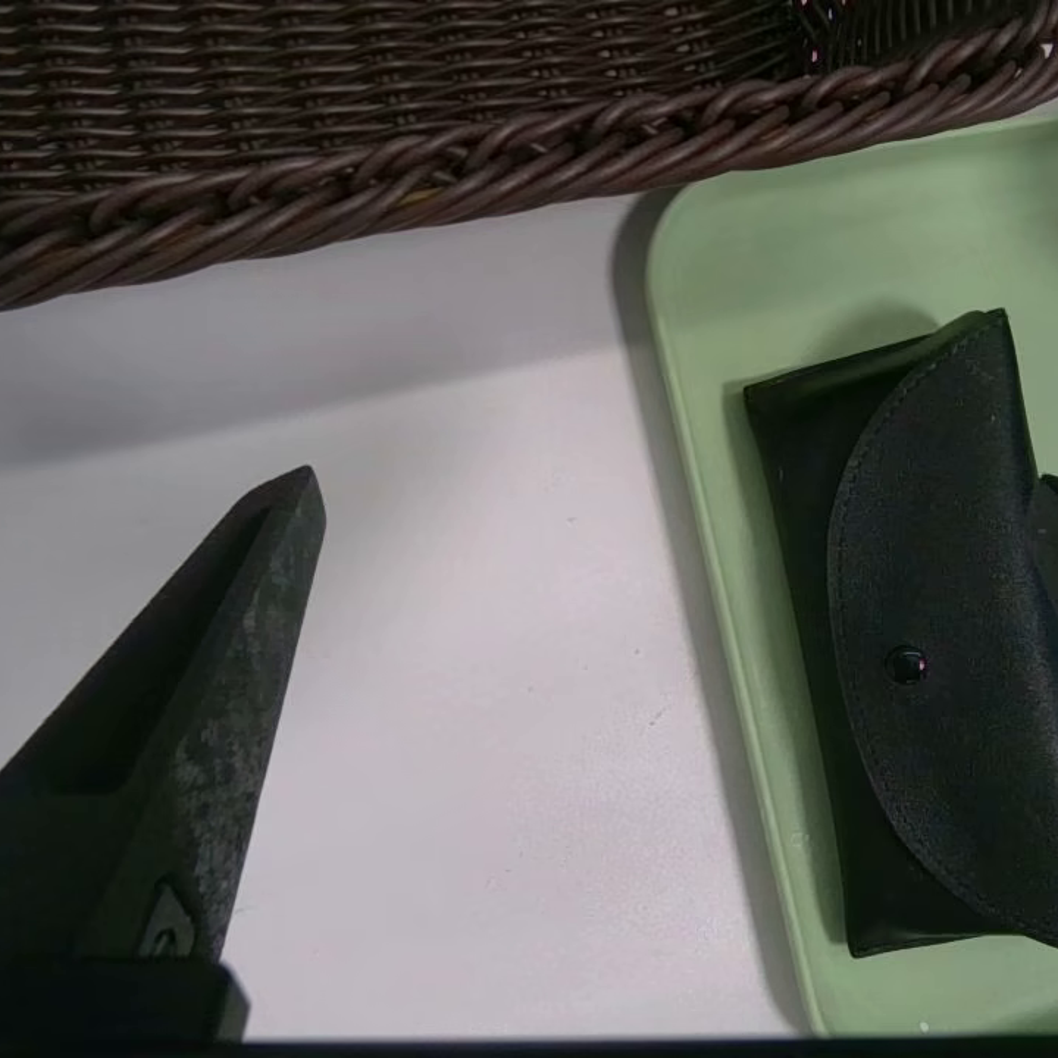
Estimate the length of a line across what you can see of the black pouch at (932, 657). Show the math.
True size ≈ 15.8 cm
Edge pixels: (871, 352), (989, 934)
Size in pixels = √((989 - 871)² + (934 - 352)²) = 594 px
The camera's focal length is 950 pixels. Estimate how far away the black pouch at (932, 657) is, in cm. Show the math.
Distance = focal length × true size / size in pixels = 950 × 15.8 / 594 = 25.3 cm
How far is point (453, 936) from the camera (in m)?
0.26
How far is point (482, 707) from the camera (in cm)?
26.4
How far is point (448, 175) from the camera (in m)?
0.17
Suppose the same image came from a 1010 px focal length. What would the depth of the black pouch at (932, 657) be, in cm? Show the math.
Distance = focal length × true size / size in pixels = 1010 × 15.8 / 594 = 26.9 cm
